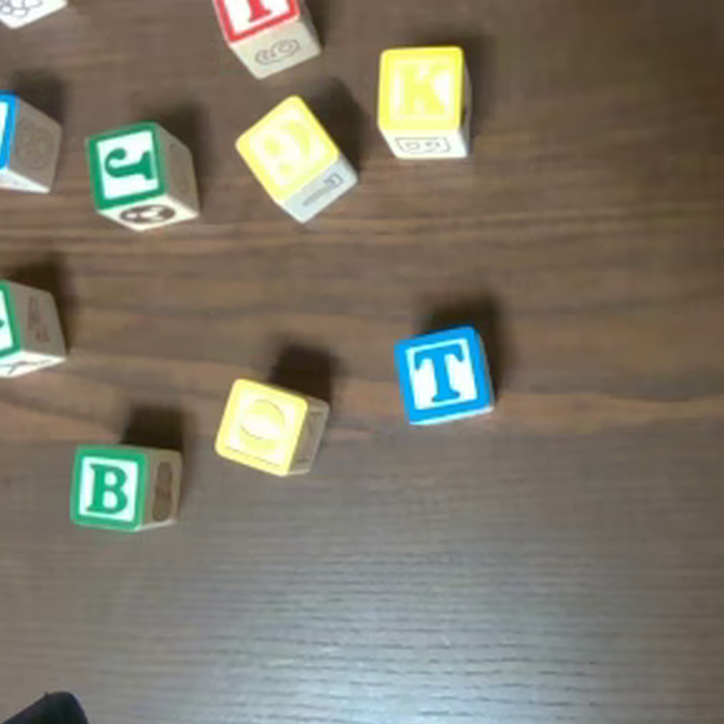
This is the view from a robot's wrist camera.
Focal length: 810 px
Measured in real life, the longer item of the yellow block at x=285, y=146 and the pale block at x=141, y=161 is the pale block.
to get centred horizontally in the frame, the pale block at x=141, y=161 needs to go right.
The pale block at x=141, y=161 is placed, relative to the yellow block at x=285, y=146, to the left in this shot.
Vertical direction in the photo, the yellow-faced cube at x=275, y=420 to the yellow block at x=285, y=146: up.
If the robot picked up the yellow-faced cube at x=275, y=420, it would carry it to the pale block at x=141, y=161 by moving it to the left in the frame.
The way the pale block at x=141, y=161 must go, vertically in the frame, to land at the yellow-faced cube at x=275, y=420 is down.
